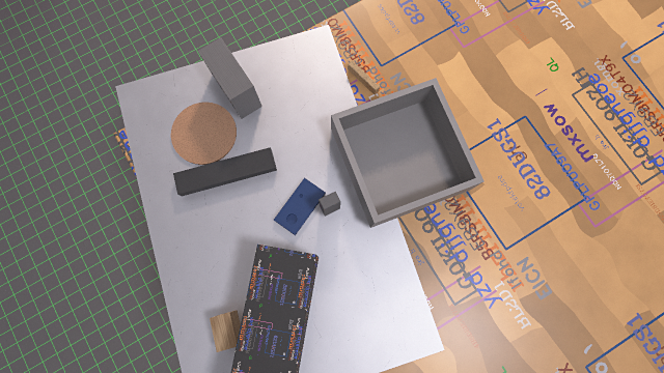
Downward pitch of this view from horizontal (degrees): 78
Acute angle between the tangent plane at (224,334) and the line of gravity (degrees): 90
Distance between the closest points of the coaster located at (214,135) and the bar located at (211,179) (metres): 0.005
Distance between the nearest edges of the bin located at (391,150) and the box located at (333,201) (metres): 0.029
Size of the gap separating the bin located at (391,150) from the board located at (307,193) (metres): 0.040
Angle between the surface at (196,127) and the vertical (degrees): 90
